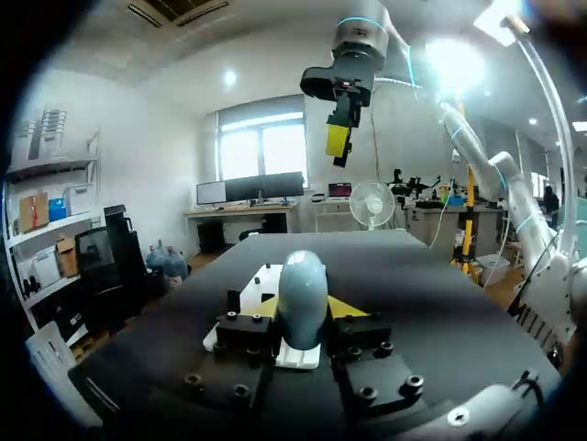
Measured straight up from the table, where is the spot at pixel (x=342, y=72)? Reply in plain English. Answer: The spot at pixel (x=342, y=72) is 14.5 in above the table.
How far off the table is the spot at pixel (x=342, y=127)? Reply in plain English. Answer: Measured up from the table, the spot at pixel (x=342, y=127) is at 10.7 in.
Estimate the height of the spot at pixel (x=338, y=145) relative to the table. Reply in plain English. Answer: Measured up from the table, the spot at pixel (x=338, y=145) is at 9.8 in.
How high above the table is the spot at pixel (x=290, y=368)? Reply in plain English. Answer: Relative to the table, the height of the spot at pixel (x=290, y=368) is 0.0 in.
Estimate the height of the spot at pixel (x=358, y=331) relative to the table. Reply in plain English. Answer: Relative to the table, the height of the spot at pixel (x=358, y=331) is 5.4 in.
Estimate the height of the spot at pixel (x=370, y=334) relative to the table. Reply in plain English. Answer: Relative to the table, the height of the spot at pixel (x=370, y=334) is 5.4 in.
